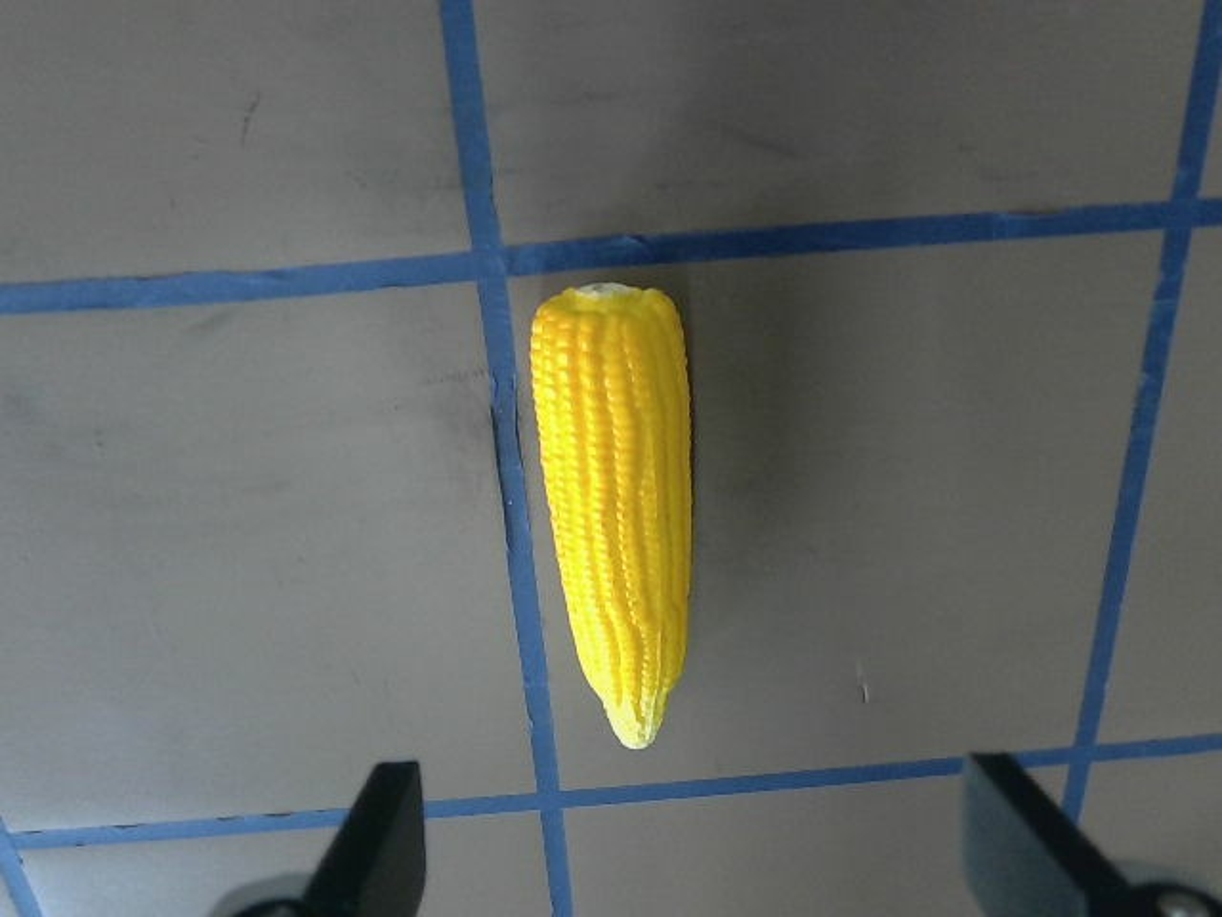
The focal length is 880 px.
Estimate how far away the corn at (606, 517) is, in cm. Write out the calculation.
Physical size ~ 4.8 cm
Opposite edges: (550, 523), (691, 509)
Apparent size = sqrt((691 - 550)**2 + (523 - 509)**2) = 142 px
Depth = focal length * physical size / apparent size = 880 * 4.8 / 142 = 29.7 cm
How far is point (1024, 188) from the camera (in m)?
0.296
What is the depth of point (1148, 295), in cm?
31.2
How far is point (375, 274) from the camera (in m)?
0.297
